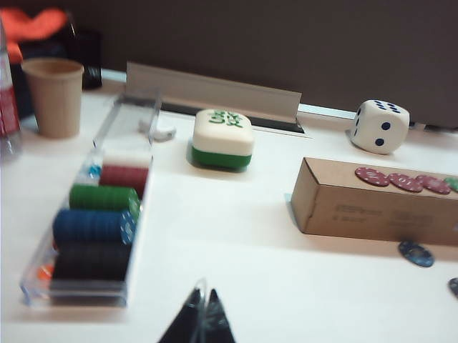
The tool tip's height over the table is 154mm.
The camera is 235mm above the table.
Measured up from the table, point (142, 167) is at 39mm.
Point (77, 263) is 36mm above the table.
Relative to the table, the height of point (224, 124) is 63mm.
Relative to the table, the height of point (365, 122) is 51mm.
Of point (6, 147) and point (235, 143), point (235, 143) is higher.
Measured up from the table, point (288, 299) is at 0mm.
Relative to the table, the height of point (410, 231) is 17mm.
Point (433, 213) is 45mm above the table.
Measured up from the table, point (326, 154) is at 0mm.
